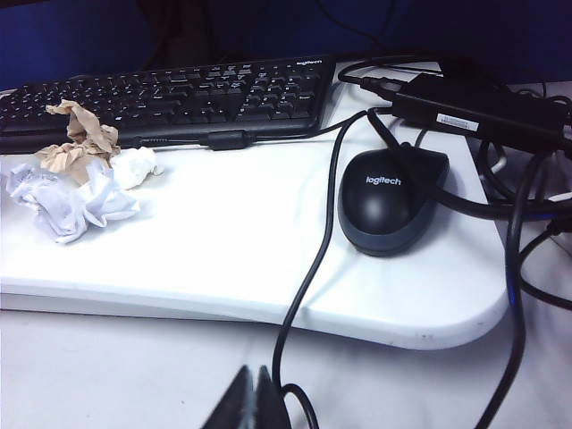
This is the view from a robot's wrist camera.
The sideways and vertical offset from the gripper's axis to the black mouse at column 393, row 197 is 6.3 centimetres to the right and 2.8 centimetres down.
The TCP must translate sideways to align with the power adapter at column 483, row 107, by 15.9 centimetres to the right.
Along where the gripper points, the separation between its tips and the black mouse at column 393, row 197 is 13.5 centimetres.
